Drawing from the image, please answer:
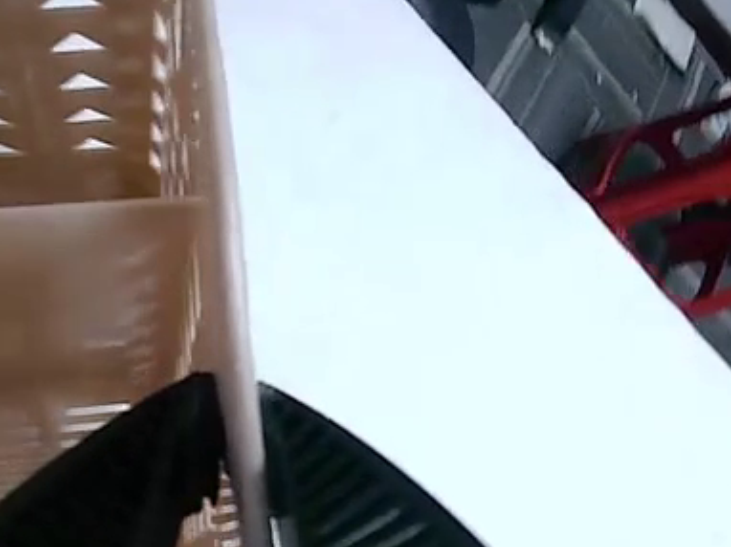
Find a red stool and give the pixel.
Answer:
(728, 192)

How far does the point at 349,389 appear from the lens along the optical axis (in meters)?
0.338

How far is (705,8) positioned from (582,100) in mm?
418

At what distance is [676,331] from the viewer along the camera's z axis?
481 mm

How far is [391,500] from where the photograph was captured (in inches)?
4.18

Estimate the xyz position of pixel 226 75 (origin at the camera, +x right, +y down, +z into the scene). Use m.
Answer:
(-0.054, -0.078, 0.340)

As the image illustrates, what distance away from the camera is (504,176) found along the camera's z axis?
430 millimetres

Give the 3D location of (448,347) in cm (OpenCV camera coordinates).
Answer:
(3.5, 3.1, 37.6)

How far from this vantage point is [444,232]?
0.395 metres

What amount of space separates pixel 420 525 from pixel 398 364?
0.838 feet

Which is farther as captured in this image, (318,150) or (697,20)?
(697,20)

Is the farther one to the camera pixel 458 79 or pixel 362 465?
pixel 458 79

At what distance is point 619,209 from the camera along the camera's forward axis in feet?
4.459

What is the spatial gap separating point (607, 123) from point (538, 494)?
1.356 metres

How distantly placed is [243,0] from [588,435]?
246 millimetres

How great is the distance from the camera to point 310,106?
365 mm

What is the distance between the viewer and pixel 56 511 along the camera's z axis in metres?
0.100
